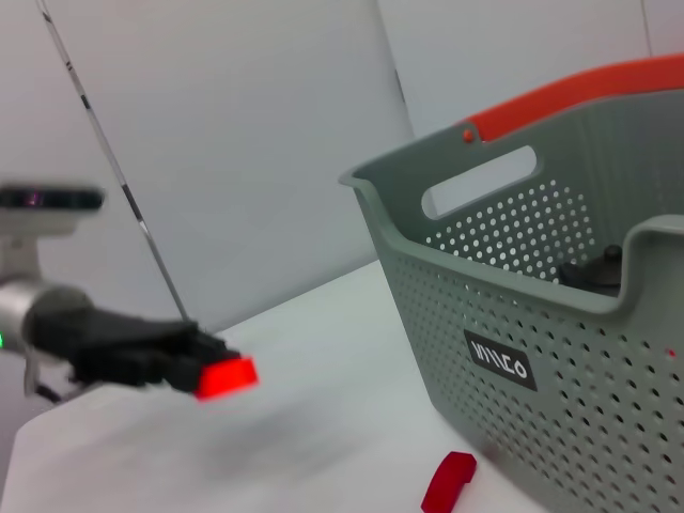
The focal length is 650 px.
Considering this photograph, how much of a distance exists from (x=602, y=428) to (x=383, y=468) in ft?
0.70

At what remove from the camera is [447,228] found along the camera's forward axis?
20.49 inches

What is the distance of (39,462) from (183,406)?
155 mm

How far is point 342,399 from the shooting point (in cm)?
57.6

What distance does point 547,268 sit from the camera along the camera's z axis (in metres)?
0.56

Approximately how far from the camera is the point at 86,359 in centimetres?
44.8

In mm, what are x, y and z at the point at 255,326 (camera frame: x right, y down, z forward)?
(-116, 84, 806)

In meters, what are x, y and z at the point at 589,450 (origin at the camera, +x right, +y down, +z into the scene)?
(0.111, 0.088, 0.301)

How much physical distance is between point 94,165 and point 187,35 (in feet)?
0.62

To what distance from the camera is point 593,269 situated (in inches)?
20.40

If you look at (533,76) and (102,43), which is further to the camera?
(102,43)

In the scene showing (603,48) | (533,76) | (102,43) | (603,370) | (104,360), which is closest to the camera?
(603,370)

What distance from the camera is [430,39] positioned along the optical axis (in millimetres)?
770

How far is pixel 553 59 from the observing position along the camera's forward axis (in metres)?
0.61

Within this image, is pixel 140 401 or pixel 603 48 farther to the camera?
pixel 140 401

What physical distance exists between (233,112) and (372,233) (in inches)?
17.13

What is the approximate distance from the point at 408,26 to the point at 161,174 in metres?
0.35

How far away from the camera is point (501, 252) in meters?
0.54

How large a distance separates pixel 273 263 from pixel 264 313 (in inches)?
2.88

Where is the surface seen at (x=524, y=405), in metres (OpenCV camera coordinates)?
(0.091, 0.076, 0.339)

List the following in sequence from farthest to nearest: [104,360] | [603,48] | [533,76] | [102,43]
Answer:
1. [102,43]
2. [533,76]
3. [603,48]
4. [104,360]

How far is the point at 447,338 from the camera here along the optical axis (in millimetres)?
396

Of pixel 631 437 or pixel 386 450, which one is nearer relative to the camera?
pixel 631 437
